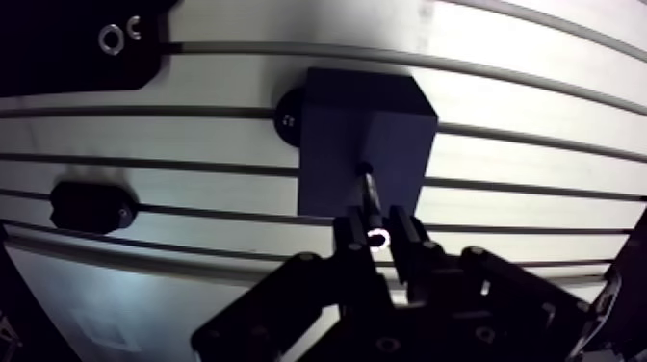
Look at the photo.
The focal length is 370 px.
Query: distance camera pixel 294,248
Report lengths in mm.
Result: 346 mm
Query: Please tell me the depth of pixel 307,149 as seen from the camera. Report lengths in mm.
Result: 203 mm
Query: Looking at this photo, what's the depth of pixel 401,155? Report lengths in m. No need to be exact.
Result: 0.20 m
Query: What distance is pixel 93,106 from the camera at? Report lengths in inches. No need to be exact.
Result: 11 in
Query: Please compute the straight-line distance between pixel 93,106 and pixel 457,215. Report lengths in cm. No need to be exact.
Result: 34 cm
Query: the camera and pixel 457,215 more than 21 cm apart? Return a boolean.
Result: true
